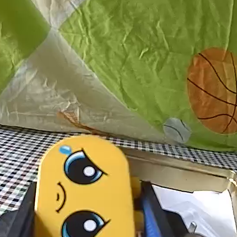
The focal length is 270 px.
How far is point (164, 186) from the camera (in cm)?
35.2
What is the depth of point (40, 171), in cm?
10.7
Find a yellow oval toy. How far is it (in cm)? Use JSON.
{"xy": [82, 209], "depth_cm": 9.6}
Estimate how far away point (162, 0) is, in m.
0.41
